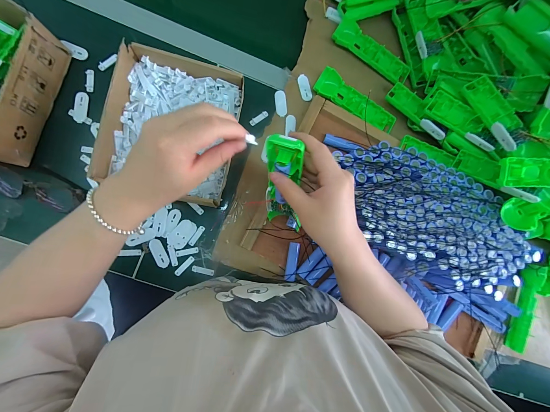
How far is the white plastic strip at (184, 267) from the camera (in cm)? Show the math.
Endpoints: (193, 257), (175, 275)
True size ≈ 4.3 cm
Apparent size = √((193 − 175)² + (275 − 257)²) = 25 px
Focal length ≈ 250 px
Depth = focal length × true size / apparent size = 250 × 4.3 / 25 = 43.0 cm
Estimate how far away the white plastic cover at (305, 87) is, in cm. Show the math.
Endpoints: (301, 74), (308, 101)
True size ≈ 5.3 cm
Apparent size = √((308 − 301)² + (101 − 74)²) = 28 px
Depth = focal length × true size / apparent size = 250 × 5.3 / 28 = 47.3 cm
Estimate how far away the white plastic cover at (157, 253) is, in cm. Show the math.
Endpoints: (152, 239), (166, 268)
True size ≈ 5.3 cm
Apparent size = √((166 − 152)² + (268 − 239)²) = 32 px
Depth = focal length × true size / apparent size = 250 × 5.3 / 32 = 41.4 cm
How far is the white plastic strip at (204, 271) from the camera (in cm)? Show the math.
Endpoints: (191, 268), (214, 273)
True size ≈ 4.0 cm
Apparent size = √((214 − 191)² + (273 − 268)²) = 24 px
Depth = focal length × true size / apparent size = 250 × 4.0 / 24 = 41.7 cm
